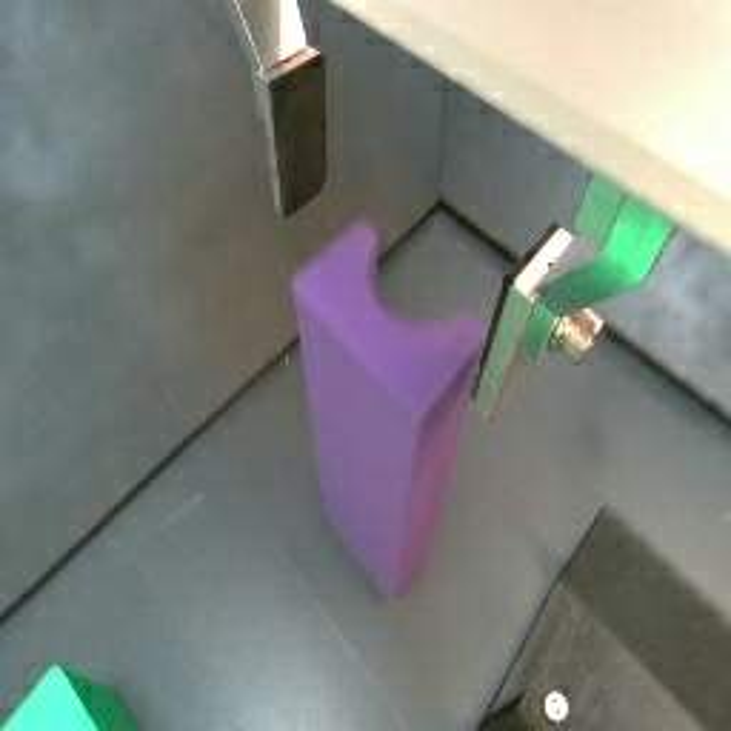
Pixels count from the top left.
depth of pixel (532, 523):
27 cm
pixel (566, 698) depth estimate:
22 cm
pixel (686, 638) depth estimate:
22 cm
